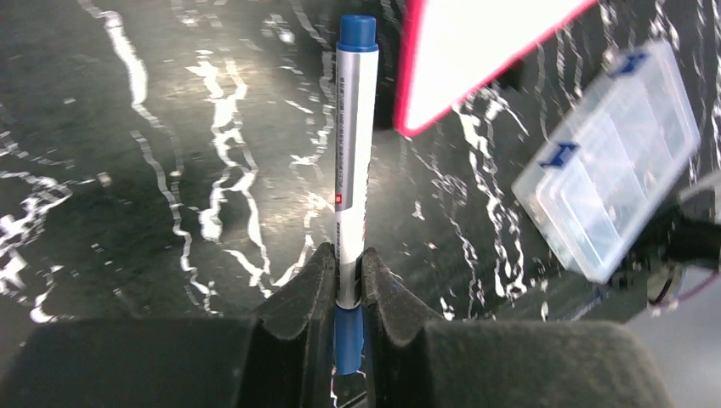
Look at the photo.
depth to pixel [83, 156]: 0.201 metres
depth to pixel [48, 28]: 0.186 metres
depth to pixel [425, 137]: 0.294 metres
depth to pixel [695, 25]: 0.425 metres
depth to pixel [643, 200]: 0.367 metres
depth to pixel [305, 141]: 0.253 metres
